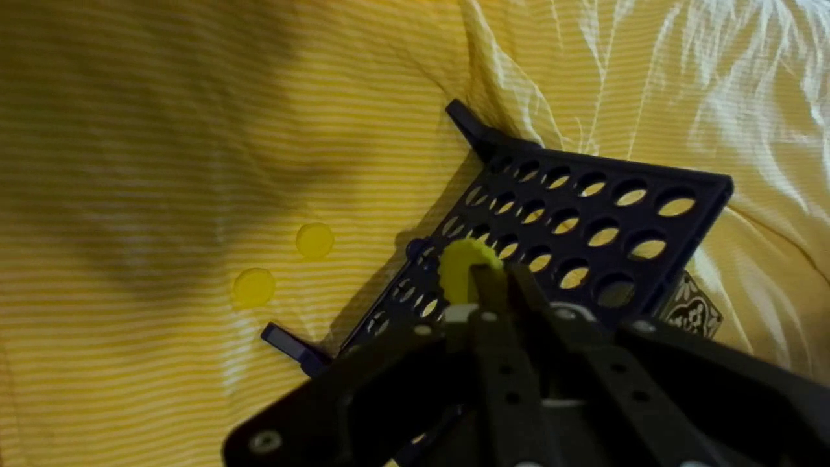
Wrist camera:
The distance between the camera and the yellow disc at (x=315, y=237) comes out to 16.0 inches.
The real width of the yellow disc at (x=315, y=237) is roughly 1.2 inches.
